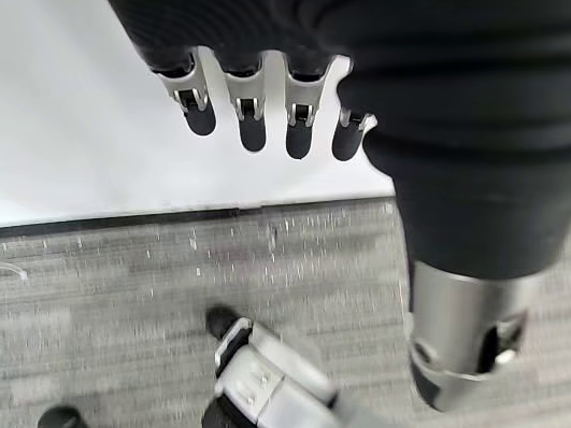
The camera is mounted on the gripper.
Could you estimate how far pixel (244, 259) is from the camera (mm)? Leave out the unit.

563

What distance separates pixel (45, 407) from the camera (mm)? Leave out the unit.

488

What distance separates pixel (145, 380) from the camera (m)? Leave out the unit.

0.517

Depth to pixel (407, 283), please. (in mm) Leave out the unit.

610

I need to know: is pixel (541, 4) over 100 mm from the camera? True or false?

False

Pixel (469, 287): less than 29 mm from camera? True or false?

False

